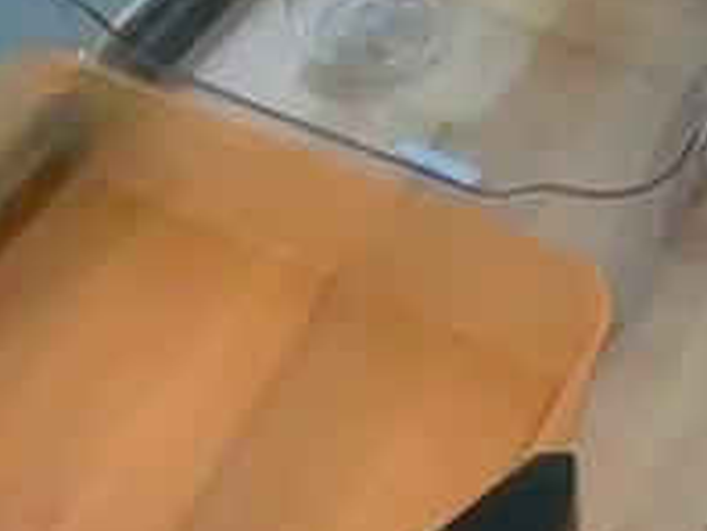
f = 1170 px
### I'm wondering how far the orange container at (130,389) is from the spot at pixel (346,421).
I get 3.2 in.

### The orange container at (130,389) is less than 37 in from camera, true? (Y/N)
Y

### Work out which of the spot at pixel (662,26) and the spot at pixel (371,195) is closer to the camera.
The spot at pixel (371,195) is in front.

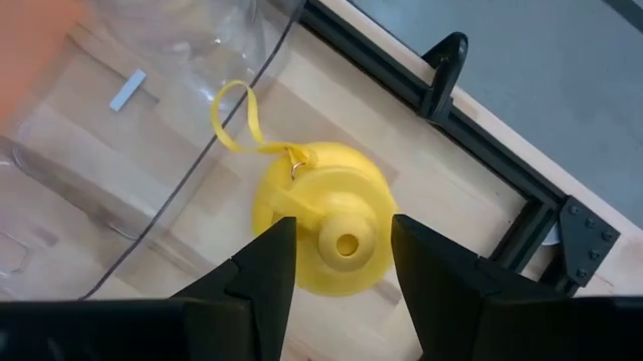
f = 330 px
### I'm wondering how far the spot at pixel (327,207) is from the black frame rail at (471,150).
I get 9.0 in.

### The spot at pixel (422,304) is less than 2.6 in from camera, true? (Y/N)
N

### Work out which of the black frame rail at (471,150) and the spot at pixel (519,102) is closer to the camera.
The black frame rail at (471,150) is in front.

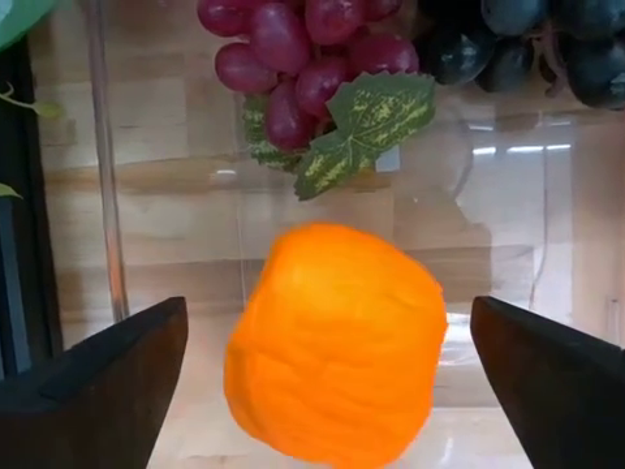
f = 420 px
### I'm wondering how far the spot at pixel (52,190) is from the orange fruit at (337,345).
I get 6.0 in.

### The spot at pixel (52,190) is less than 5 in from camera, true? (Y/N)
N

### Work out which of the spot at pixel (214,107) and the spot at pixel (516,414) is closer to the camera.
The spot at pixel (516,414) is in front.

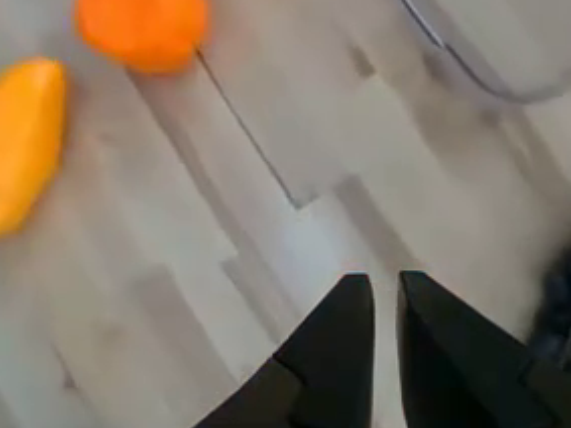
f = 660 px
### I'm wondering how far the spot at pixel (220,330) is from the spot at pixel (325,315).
I get 12.9 in.

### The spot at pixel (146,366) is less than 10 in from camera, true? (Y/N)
N

